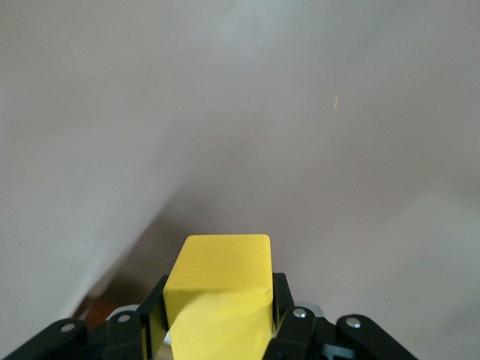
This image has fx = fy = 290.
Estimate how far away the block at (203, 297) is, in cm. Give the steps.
True span ≈ 4.8 cm
Endpoints: (163, 297), (272, 297)
Apparent span = 272 − 163 = 109 px
Distance = focal length × true span / apparent span = 290 × 4.8 / 109 = 12.8 cm
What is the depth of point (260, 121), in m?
0.429
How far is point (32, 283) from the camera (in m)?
0.499
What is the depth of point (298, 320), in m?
0.109
